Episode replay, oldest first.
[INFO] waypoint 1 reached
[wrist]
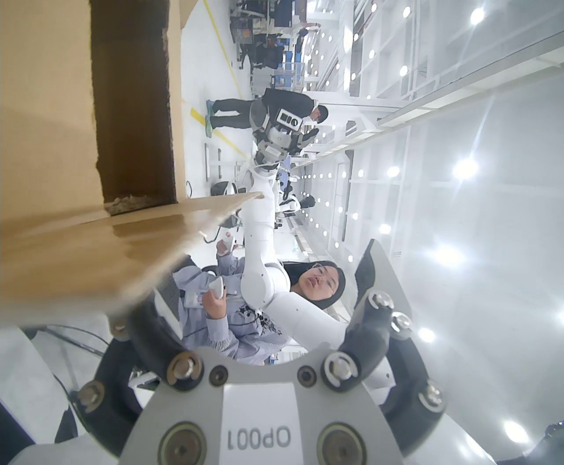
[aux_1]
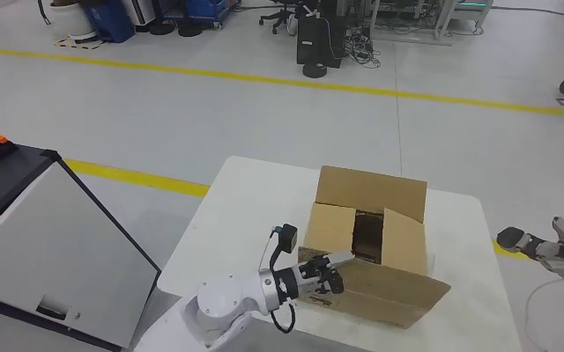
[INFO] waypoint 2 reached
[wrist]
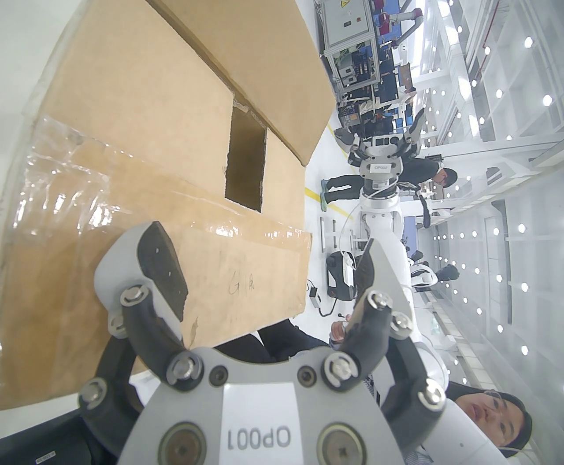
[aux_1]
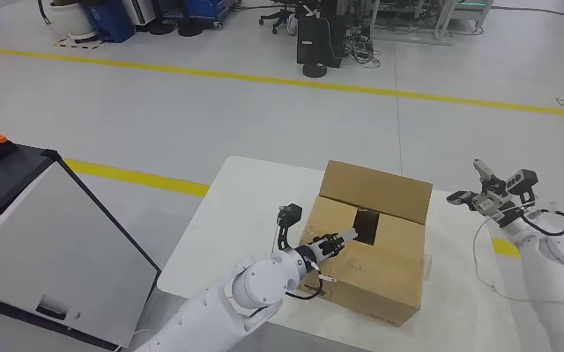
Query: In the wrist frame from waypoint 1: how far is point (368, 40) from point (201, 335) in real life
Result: 8.66 meters
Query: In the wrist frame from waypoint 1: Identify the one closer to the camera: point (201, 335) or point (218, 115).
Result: point (201, 335)
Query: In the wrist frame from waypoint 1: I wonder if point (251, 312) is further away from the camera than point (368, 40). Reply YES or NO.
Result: NO
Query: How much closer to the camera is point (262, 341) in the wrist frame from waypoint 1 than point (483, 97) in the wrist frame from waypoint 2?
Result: 4.56 meters
